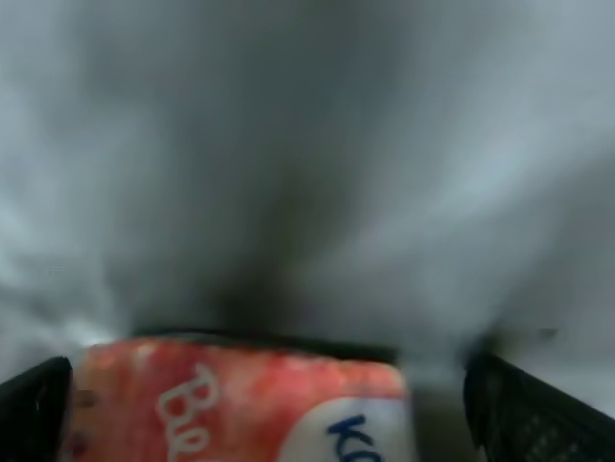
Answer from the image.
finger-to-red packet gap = 0.022 meters.
